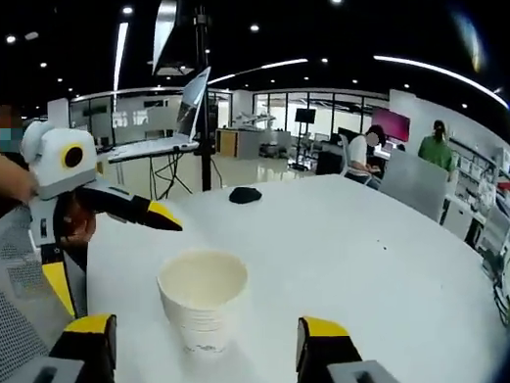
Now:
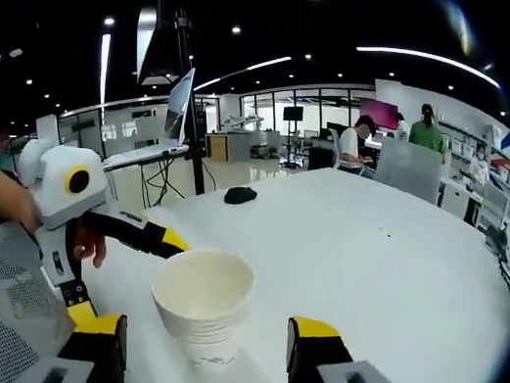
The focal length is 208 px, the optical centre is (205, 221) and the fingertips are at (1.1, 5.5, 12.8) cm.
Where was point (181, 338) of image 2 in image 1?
[177, 323]
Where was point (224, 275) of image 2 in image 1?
[222, 273]
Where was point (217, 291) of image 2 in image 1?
[215, 285]
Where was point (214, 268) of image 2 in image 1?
[214, 266]
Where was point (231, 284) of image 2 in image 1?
[228, 281]
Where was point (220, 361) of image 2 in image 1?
[212, 350]
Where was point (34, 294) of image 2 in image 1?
[35, 275]
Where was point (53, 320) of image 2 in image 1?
[51, 300]
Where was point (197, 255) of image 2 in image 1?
[199, 251]
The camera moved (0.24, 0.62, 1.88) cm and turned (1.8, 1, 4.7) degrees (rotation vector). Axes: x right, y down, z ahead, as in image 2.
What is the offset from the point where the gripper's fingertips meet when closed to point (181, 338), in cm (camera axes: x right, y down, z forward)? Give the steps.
In image 1: (177, 323)
Lens distortion: too large to triangulate
Depth by eye: about 13.7 cm
Right of the camera: about -1.8 cm
Down from the camera: about 8.8 cm
Offset = (right, down, depth) - fingertips = (-1.8, 8.8, 13.7) - (1.1, 5.5, 12.8) = (-2.9, 3.3, 0.9) cm
Between the fingers? no
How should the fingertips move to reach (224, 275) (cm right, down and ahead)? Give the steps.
In image 1: (222, 273)
Lens distortion: small
With the camera's turn undone = (222, 273) rotated by (-1.8, -1, -4.7) degrees = (223, 278)
Disparity in y = 278 - 275 = 3 px, too small to triangulate
Depth by eye: about 16.7 cm
Right of the camera: about 1.6 cm
Down from the camera: about 4.5 cm
Offset = (right, down, depth) - fingertips = (1.6, 4.5, 16.7) - (1.1, 5.5, 12.8) = (0.5, -1.0, 3.9) cm
Between the fingers? no
